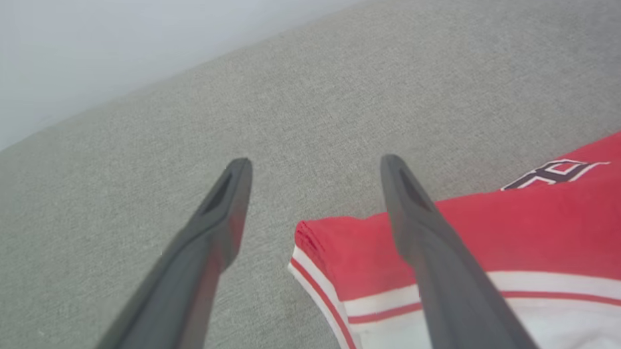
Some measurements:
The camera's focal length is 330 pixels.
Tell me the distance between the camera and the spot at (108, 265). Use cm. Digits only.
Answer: 26.2
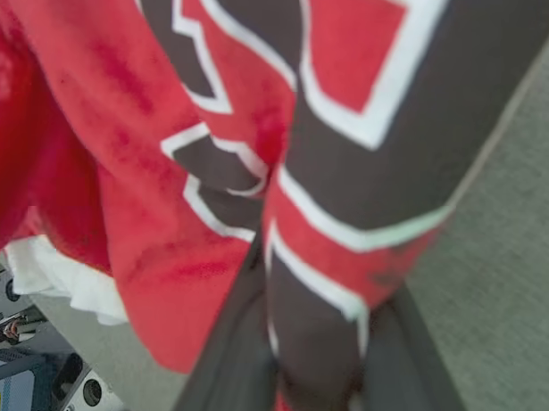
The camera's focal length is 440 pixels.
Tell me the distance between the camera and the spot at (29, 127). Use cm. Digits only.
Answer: 15.3
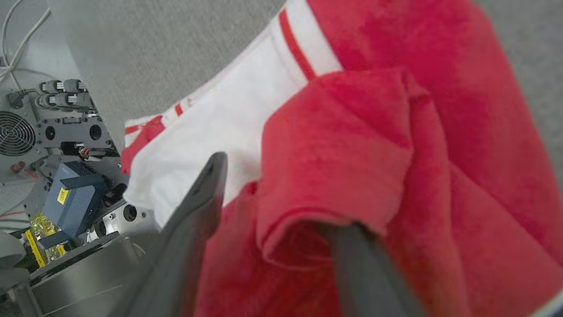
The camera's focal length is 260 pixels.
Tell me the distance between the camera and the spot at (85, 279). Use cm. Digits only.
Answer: 27.7
